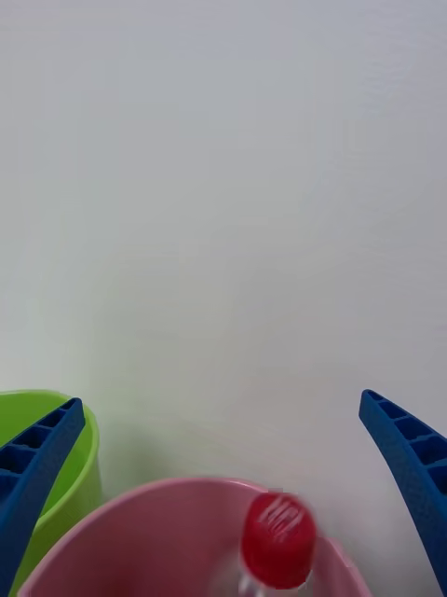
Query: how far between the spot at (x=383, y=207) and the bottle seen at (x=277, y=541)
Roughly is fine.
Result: 20 cm.
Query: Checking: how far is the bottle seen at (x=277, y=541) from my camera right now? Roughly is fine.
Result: 20 cm.
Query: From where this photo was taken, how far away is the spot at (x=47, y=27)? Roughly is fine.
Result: 31 cm.
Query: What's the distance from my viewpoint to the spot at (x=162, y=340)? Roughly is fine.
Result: 33 cm.
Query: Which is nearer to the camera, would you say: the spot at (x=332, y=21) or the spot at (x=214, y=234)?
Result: The spot at (x=332, y=21).
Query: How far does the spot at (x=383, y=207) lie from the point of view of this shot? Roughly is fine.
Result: 22 cm.
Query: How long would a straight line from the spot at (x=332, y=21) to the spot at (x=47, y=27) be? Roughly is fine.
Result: 25 cm.
